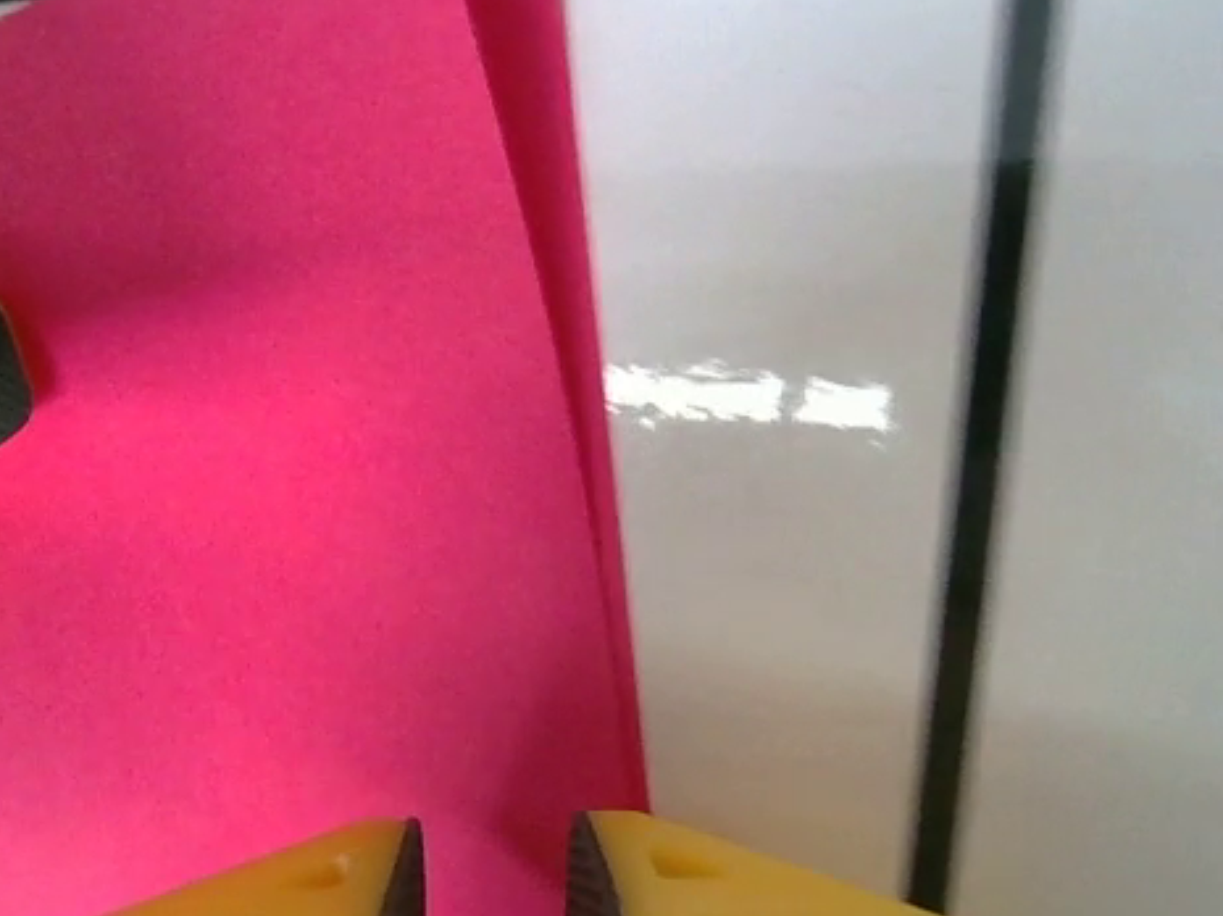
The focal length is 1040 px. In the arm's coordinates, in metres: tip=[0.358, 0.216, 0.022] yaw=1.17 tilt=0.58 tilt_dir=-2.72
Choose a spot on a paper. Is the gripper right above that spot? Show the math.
Paper: at (243, 422)
Spot straight below the gripper: (541, 826)
Offset right in the picture ≈ -0.032 m
Offset up in the picture ≈ 0.041 m
Picture right, in the arm's axes = (cos(yaw), sin(yaw)) = (cos(1.17), sin(1.17)) = (0.390, 0.921)
Picture up, in the arm's axes = (-sin(yaw), cos(yaw)) = (-0.921, 0.390)
Move = offset right × picture right + offset up × picture up = -0.032 × (0.390, 0.921) + 0.041 × (-0.921, 0.390) = (-0.050, -0.013) m
Target = tip + move = (0.358, 0.216) + (-0.050, -0.013) = (0.308, 0.203) m
Distance to move = √((-0.050)² + (-0.013)²) = 0.052 m
Lined up (within 0.02 m)? 0.052 ≥ 0.02, so no
